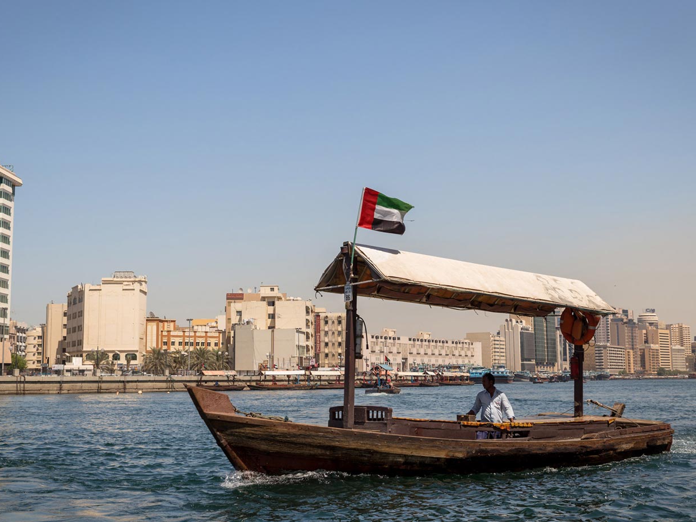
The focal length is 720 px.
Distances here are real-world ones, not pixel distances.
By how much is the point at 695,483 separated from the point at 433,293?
7547mm

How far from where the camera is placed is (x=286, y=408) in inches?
2136

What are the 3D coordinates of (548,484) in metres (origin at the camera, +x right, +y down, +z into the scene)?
(4.46, 4.99, 16.04)

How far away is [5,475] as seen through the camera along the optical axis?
17587mm

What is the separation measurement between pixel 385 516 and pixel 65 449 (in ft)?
49.7

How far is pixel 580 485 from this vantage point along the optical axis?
635 inches

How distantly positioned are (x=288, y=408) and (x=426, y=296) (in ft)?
127

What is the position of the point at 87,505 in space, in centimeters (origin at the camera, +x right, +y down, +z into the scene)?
(-520, 488, 1418)

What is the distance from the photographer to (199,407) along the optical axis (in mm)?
15167

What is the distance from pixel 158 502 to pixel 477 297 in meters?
8.81

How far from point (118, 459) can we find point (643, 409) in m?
39.4

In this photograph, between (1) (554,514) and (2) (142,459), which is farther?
(2) (142,459)

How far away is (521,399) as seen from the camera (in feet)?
241

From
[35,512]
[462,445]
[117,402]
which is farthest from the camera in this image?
[117,402]

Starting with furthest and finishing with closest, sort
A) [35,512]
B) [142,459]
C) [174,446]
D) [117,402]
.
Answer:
1. [117,402]
2. [174,446]
3. [142,459]
4. [35,512]

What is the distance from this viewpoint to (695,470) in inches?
743

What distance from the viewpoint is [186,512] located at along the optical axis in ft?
44.6

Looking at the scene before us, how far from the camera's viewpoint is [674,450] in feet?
72.8

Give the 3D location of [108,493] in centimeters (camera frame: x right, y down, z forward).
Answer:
(-520, 506, 1544)

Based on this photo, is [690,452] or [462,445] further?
[690,452]

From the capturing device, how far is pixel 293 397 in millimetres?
76399

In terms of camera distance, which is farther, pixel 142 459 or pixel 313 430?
pixel 142 459

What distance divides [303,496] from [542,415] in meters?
10.2
